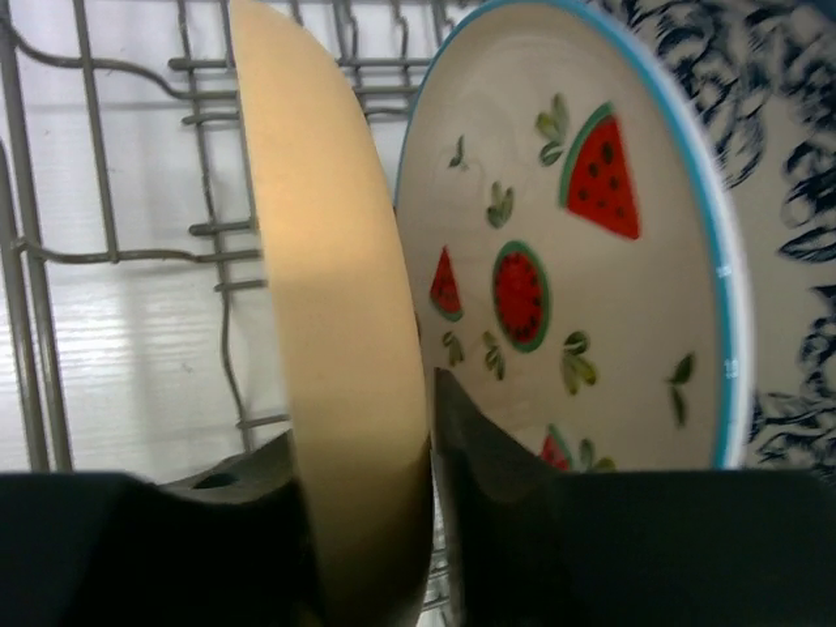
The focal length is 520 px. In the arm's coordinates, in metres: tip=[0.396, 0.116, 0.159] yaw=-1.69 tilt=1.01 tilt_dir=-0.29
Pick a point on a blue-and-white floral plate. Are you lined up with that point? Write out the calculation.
Blue-and-white floral plate: pixel (798, 235)
Going straight down, the gripper lands at: (349, 381)
Offset right in the picture ≈ 0.101 m
Offset up in the picture ≈ 0.038 m
Picture right, in the arm's axes = (cos(yaw), sin(yaw)) = (cos(-1.69), sin(-1.69)) = (-0.119, -0.993)
Picture up, in the arm's axes = (-sin(yaw), cos(yaw)) = (0.993, -0.119)
Move = offset right · picture right + offset up · picture up = 0.101 · (-0.119, -0.993) + 0.038 · (0.993, -0.119) = (0.026, -0.105) m
Goal = tip + move = (0.396, 0.116) + (0.026, -0.105) = (0.422, 0.011) m
Distance to move = √(0.026² + (-0.105)²) = 0.108 m
Lined up (within 0.02 m)? 0.108 ≥ 0.02, so no
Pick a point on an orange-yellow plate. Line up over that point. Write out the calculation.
Orange-yellow plate: pixel (333, 301)
Going straight down, the gripper lands at: (349, 381)
Offset right in the picture ≈ -0.026 m
Offset up in the picture ≈ 0.013 m
Picture right, in the arm's axes = (cos(yaw), sin(yaw)) = (cos(-1.69), sin(-1.69)) = (-0.119, -0.993)
Picture up, in the arm's axes = (-sin(yaw), cos(yaw)) = (0.993, -0.119)
Move = offset right · picture right + offset up · picture up = -0.026 · (-0.119, -0.993) + 0.013 · (0.993, -0.119) = (0.016, 0.024) m
Goal = tip + move = (0.396, 0.116) + (0.016, 0.024) = (0.412, 0.140) m
Distance to move = √(0.016² + 0.024²) = 0.029 m
Lined up before the move (within 0.02 m)? 0.029 ≥ 0.02, so no
